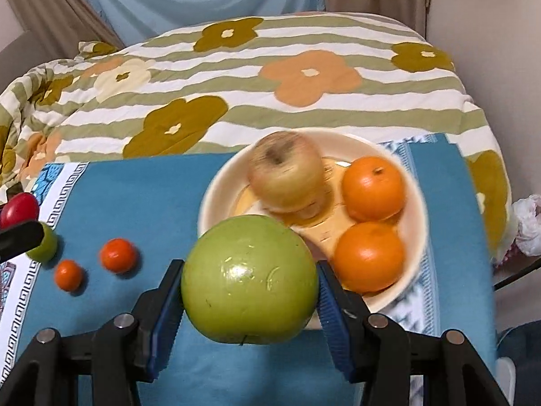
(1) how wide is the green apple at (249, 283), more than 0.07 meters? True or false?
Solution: False.
